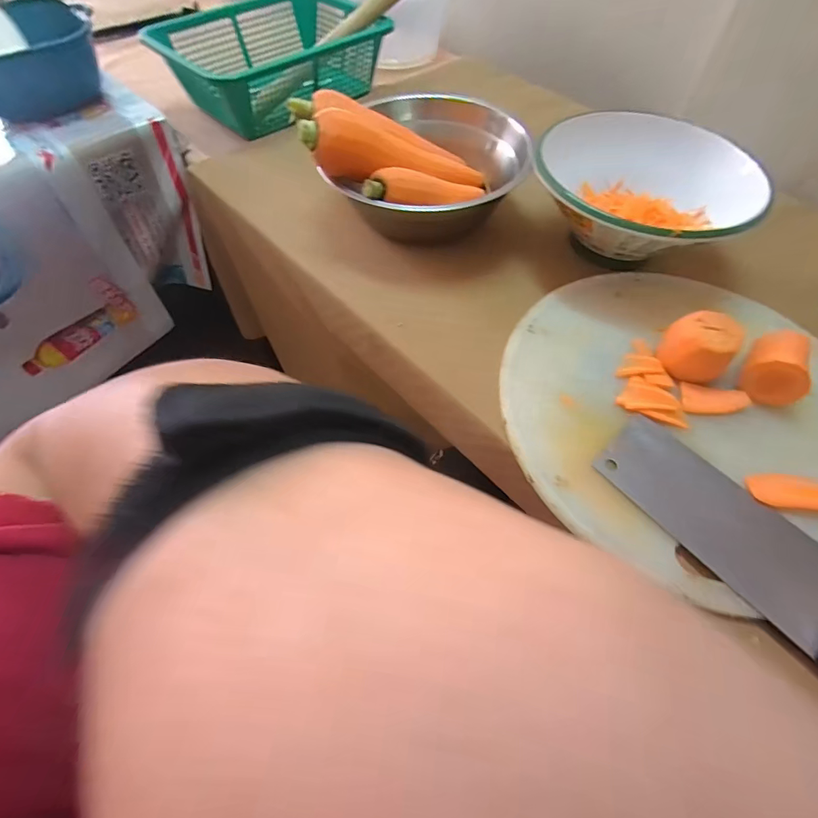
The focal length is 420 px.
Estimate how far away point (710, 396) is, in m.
0.38
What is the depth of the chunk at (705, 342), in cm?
38.8
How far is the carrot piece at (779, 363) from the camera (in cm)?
37.9
